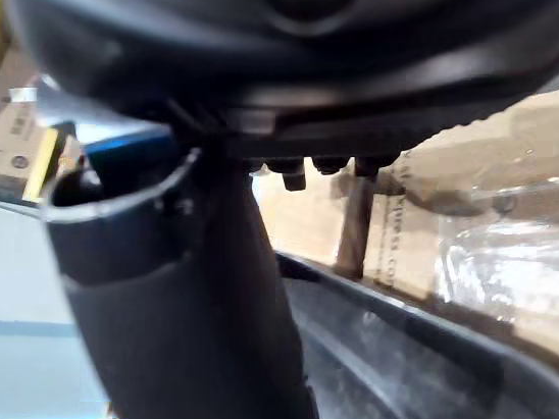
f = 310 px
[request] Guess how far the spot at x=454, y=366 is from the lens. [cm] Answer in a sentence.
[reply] The camera is separated from the spot at x=454, y=366 by 9.5 cm.
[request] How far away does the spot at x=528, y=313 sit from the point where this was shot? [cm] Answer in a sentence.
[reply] Looking through the camera, the spot at x=528, y=313 is about 9.0 cm away.
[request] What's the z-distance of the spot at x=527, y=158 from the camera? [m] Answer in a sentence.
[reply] From the lens, the spot at x=527, y=158 is about 0.102 m away.
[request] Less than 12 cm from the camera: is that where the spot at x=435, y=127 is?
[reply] yes
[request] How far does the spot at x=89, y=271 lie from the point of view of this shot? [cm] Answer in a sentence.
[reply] From where the picture was taken, the spot at x=89, y=271 is about 5.2 cm away.
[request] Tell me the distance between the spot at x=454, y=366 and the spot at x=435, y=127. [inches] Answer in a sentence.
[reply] The direct distance between the spot at x=454, y=366 and the spot at x=435, y=127 works out to 3.0 in.
